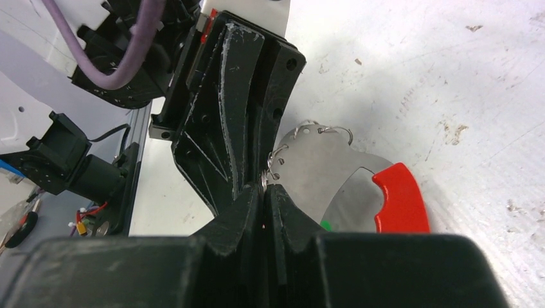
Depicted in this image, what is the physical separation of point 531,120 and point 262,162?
15.2 cm

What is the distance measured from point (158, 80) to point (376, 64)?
194 mm

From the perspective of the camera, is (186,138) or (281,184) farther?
(186,138)

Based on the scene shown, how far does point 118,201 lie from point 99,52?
26.3 centimetres

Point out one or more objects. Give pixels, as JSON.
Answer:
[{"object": "keyring", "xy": [263, 179]}]

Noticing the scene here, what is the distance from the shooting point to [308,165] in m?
0.153

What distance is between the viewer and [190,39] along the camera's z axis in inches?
6.46

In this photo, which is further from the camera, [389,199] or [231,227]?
[389,199]

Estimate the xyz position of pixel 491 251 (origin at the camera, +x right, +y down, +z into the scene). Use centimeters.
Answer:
(10.7, 4.7, 13.4)

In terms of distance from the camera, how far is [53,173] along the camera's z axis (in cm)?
36.8

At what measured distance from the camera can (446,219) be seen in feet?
0.502

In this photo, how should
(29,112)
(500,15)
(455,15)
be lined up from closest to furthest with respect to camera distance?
(500,15) → (455,15) → (29,112)

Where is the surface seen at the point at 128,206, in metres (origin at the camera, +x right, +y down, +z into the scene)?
(-0.209, 0.078, 0.407)

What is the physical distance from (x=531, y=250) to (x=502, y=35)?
14.9 centimetres

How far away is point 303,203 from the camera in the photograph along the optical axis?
149 mm

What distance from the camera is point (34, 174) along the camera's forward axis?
36.1 centimetres

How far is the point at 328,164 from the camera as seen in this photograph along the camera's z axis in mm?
152

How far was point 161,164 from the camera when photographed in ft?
1.359
